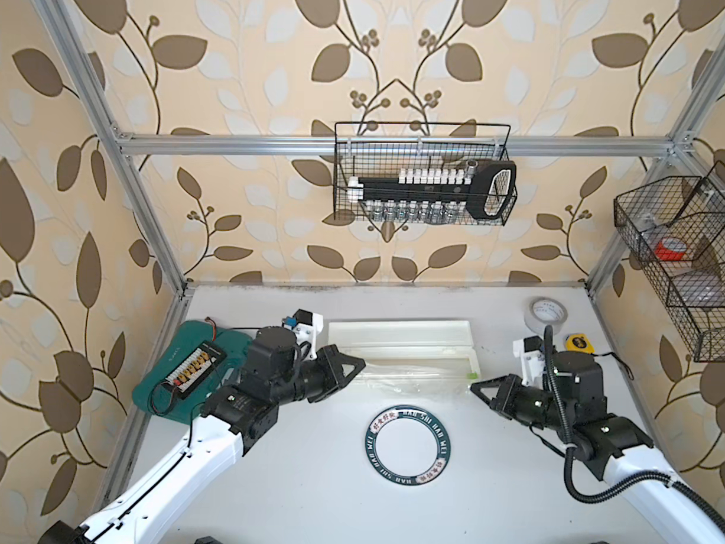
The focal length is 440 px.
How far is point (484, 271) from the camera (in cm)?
123.8
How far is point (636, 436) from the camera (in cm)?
56.8
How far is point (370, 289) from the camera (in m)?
1.239
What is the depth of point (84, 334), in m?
0.868
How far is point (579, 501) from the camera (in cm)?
53.6
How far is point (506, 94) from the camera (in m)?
0.869
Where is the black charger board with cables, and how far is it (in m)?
(186, 376), 0.962 m
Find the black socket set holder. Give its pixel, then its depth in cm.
(484, 191), 85.8 cm
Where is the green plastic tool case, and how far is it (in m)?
(152, 395), 0.937 m
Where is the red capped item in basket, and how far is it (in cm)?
(667, 248), 82.1 cm
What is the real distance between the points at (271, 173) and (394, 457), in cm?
69.0
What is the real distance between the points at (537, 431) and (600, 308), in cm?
71.2
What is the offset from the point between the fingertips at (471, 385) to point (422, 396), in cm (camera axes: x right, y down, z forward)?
-8.8, 2.3, 2.1
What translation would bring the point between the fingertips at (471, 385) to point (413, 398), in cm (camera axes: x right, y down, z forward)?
-10.4, 2.6, 1.5
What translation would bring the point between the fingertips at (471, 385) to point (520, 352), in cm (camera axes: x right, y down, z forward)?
7.0, -6.5, -5.4
